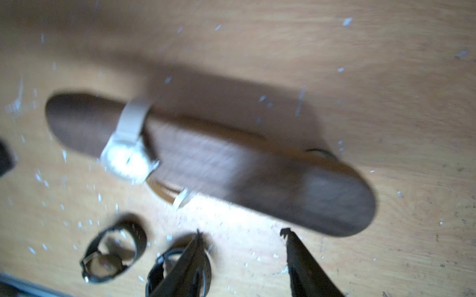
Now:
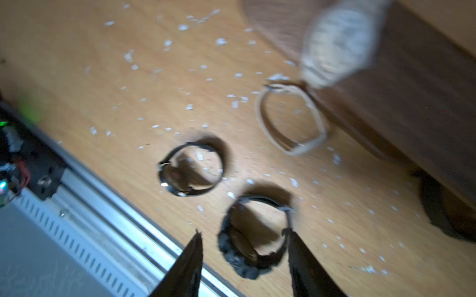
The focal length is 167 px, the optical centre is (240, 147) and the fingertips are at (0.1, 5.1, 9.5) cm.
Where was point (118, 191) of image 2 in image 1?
[70, 295]
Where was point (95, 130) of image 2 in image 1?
[33, 249]
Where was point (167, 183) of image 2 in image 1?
[88, 278]
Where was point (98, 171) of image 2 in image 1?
[48, 285]
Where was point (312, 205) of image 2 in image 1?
[222, 235]
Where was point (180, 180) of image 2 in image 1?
[113, 263]
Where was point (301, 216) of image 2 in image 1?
[218, 248]
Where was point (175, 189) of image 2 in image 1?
[98, 279]
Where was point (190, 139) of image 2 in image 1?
[109, 223]
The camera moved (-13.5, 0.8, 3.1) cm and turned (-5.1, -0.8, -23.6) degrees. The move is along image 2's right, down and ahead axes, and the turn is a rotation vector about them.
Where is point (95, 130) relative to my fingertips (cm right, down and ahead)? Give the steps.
Same point in image 1: (33, 249)
Lens distortion: small
Corrected for the turn = (33, 249) rotated by (5.1, 0.8, 23.6) degrees = (25, 143)
Shift in x = 25 - 95 = -70 px
Pixels from centre = 25 - 240 = -215 px
Depth = (focal length × move right - pixels from centre × move ahead) / shift = (167 × (-13.5) - (-215) × 3.1) / (-70) = (-2254.5 - (-666.5)) / (-70) = -1588 / (-70) = 22.7 cm
Right of the camera ≈ -19.9 cm
Down from the camera ≈ -2.2 cm
From the fingertips = (right, down, depth) - fingertips = (-19.9, -2.2, 22.7) - (0.1, 5.1, 9.5) = (-20.0, -7.3, 13.2) cm
Between the fingers? no
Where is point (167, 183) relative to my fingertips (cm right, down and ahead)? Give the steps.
Same point in image 1: (88, 278)
Lens distortion: small
Corrected for the turn = (88, 278) rotated by (5.1, 0.8, 23.6) degrees = (65, 189)
Shift in x = 65 - 167 = -102 px
Pixels from centre = 65 - 240 = -175 px
Depth = (focal length × move right - pixels from centre × move ahead) / shift = (167 × (-13.5) - (-175) × 3.1) / (-102) = (-2254.5 - (-542.5)) / (-102) = -1712 / (-102) = 16.8 cm
Right of the camera ≈ -7.5 cm
Down from the camera ≈ 3.4 cm
From the fingertips = (right, down, depth) - fingertips = (-7.5, 3.4, 16.8) - (0.1, 5.1, 9.5) = (-7.6, -1.7, 7.3) cm
Between the fingers? no
